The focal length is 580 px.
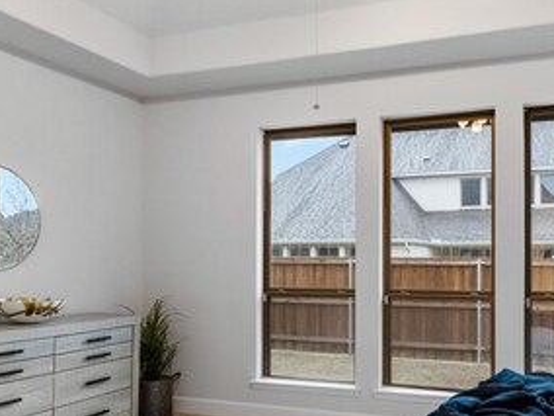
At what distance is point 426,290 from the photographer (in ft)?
13.5

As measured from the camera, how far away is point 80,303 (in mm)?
4551

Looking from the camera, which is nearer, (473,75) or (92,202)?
(473,75)

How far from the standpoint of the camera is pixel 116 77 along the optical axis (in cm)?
474

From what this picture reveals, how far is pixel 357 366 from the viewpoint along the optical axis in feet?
13.6

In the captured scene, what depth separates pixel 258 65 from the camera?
4.33 m

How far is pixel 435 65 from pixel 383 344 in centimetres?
203

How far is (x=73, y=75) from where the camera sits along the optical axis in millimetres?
4676

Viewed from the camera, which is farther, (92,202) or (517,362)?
(92,202)

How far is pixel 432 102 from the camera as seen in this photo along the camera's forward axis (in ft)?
13.5

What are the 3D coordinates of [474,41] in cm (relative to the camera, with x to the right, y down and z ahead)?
(126, -104, 367)

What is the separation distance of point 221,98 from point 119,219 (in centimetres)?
127

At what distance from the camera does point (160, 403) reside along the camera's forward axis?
14.9 feet

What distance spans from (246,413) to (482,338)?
193 cm

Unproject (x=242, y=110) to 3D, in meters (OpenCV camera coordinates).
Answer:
(-0.23, -0.75, 4.83)

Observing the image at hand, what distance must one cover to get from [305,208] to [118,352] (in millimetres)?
1737

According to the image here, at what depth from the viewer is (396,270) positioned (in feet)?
13.9

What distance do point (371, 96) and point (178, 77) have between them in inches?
57.0

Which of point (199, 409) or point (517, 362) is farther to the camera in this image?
point (199, 409)

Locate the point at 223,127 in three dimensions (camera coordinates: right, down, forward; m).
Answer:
(-0.39, -0.62, 4.89)

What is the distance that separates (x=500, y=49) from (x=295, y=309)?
2.40m
